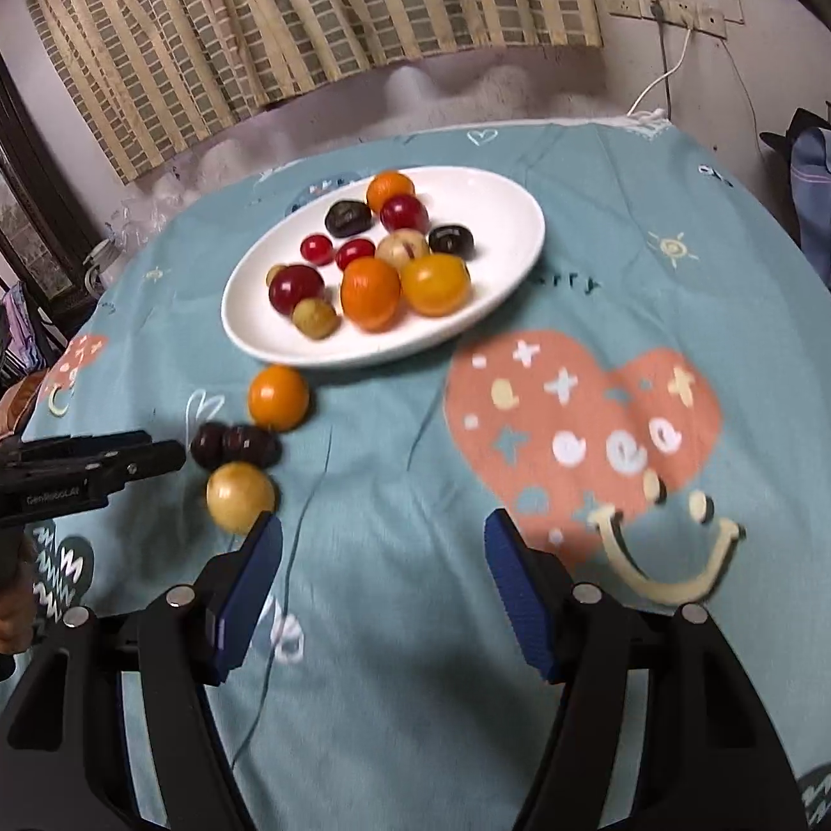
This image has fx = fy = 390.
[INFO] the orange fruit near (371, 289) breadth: 1.4 inches
